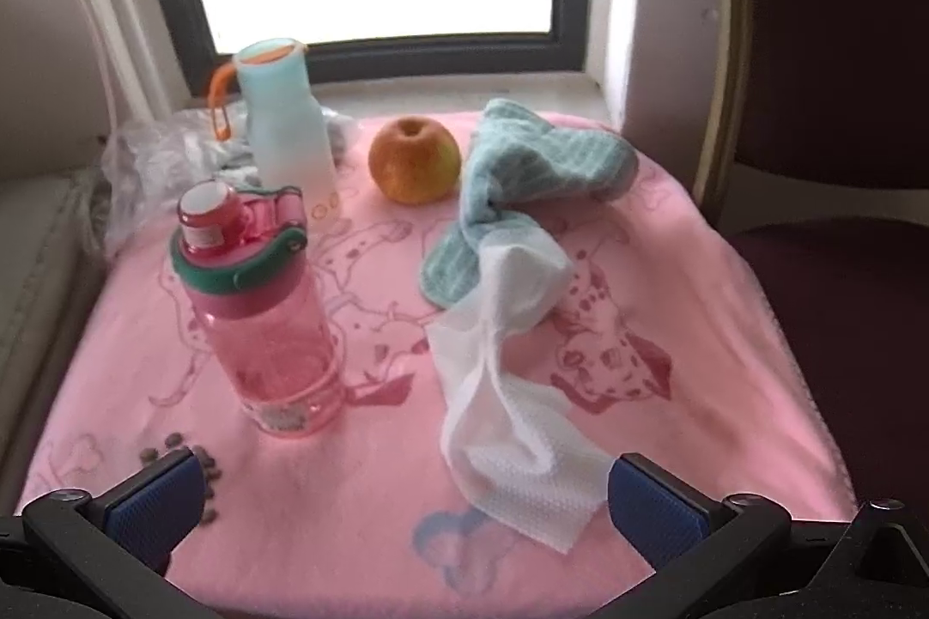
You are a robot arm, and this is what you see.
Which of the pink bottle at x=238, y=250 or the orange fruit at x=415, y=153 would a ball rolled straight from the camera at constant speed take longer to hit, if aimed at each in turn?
the orange fruit
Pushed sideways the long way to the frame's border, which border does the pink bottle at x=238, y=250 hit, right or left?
right
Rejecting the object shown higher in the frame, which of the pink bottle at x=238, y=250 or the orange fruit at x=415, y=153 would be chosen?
the pink bottle
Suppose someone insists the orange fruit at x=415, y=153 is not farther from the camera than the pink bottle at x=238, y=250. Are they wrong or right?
wrong
